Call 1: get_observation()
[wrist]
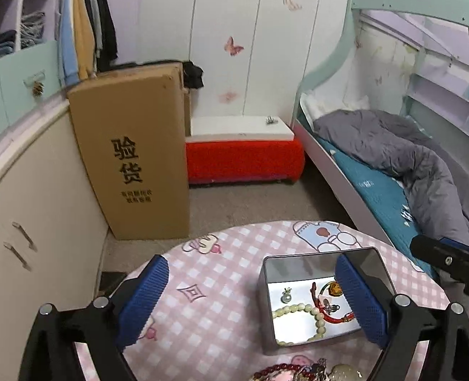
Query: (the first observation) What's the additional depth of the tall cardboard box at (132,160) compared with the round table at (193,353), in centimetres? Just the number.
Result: 64.2
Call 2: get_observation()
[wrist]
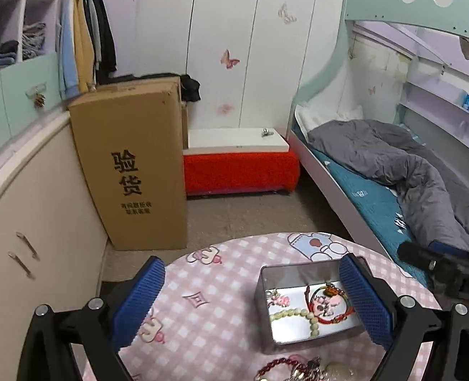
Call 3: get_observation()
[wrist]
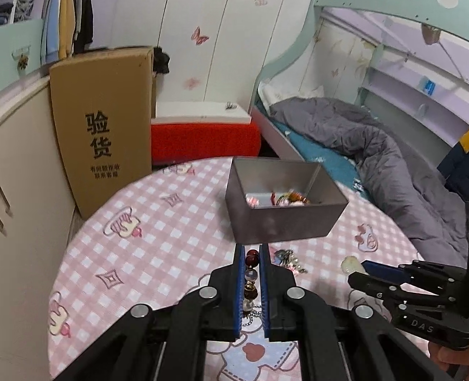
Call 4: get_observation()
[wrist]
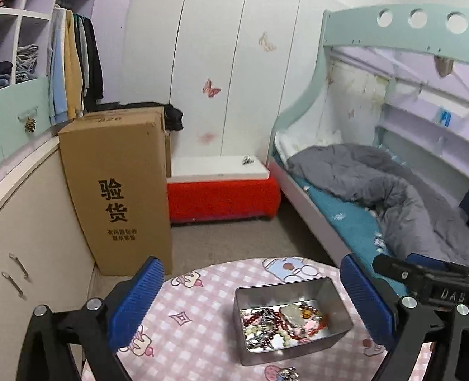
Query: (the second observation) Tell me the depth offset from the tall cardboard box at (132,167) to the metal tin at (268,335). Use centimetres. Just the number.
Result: -65.1
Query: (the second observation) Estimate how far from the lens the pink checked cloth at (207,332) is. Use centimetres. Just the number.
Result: 22.8
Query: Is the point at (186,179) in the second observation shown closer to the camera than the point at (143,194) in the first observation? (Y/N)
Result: N
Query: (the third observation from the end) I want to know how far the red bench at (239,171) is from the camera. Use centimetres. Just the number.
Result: 136.1
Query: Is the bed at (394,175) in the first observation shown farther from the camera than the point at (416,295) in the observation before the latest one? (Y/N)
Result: Y
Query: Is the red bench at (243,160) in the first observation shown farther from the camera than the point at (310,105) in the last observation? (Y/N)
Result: N
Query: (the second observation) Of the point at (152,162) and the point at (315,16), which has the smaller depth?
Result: point at (152,162)
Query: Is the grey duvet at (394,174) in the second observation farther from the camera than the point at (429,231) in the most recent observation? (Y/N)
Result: Y
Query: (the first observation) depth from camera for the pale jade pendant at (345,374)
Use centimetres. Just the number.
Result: 15.8
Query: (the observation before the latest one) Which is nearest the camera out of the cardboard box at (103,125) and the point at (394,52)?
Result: cardboard box at (103,125)
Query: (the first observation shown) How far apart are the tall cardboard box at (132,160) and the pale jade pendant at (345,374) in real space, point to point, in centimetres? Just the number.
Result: 91.6
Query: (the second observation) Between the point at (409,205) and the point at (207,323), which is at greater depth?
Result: point at (409,205)
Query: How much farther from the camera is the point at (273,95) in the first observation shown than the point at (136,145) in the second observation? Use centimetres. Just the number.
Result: 66.1
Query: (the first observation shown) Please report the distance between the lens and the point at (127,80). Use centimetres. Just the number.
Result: 61.7
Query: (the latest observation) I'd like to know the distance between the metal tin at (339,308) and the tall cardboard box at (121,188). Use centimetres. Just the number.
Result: 86.8
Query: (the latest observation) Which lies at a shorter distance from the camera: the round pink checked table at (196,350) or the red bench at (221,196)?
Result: round pink checked table
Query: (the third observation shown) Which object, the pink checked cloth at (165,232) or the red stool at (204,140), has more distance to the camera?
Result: red stool
